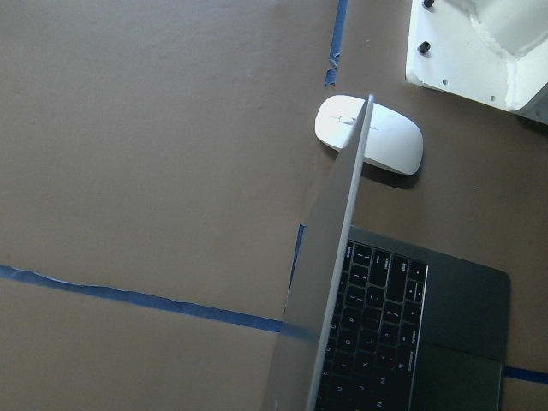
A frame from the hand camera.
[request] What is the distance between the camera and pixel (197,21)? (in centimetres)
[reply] 38.1 cm
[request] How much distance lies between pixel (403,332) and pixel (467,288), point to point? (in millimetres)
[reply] 83 mm
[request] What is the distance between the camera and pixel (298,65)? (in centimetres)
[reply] 39.7 cm
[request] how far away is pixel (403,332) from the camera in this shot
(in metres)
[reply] 0.341 m
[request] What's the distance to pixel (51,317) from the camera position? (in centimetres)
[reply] 29.8 cm
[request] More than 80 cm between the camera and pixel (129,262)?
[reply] no
